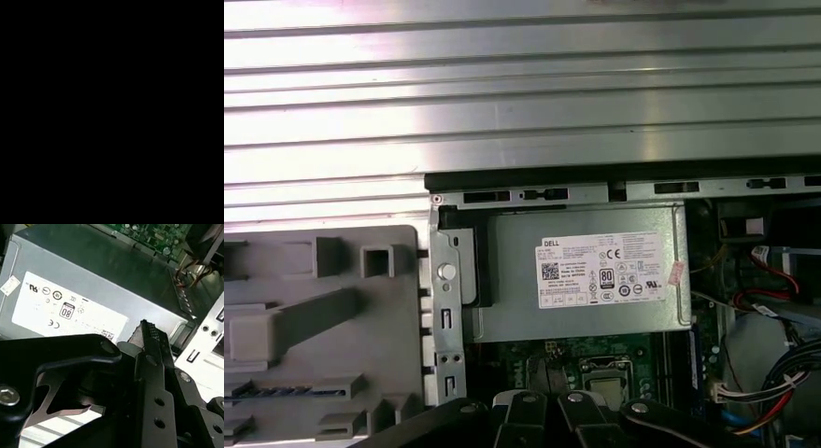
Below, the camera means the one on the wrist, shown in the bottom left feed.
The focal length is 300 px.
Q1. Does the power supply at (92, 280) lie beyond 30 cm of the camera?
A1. No.

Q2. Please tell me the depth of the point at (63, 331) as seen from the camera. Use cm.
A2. 22.8 cm.

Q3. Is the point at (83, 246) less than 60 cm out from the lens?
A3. Yes.

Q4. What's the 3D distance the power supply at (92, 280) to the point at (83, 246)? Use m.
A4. 0.055 m.

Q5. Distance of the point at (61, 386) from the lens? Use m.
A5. 0.105 m.

